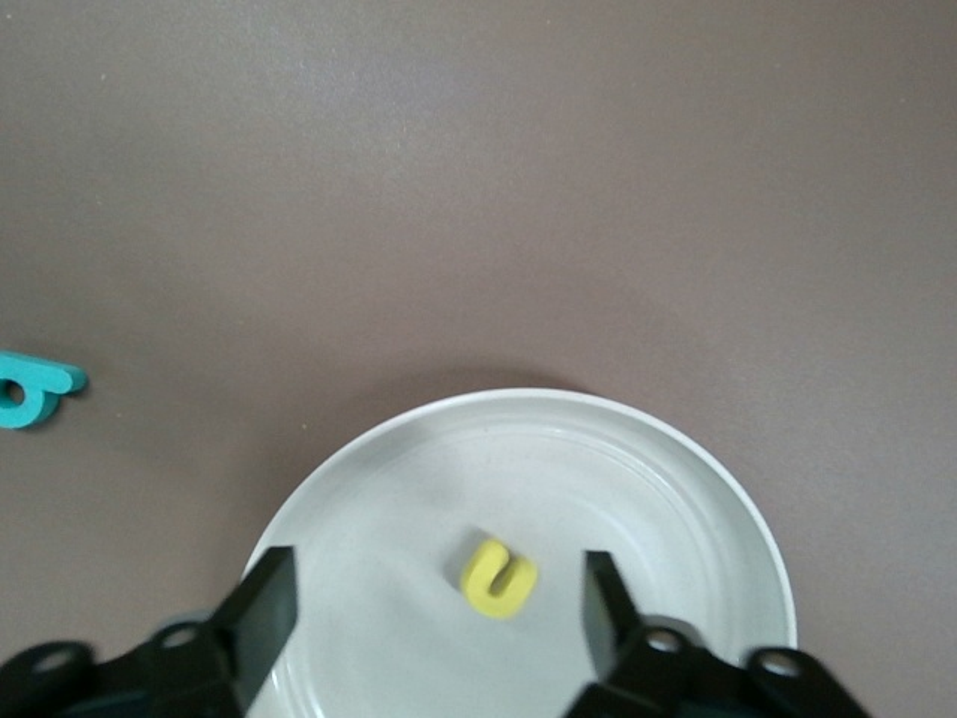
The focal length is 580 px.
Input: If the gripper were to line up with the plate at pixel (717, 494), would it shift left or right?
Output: Right
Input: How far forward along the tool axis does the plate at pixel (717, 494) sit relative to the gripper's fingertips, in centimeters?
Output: 4.0 cm
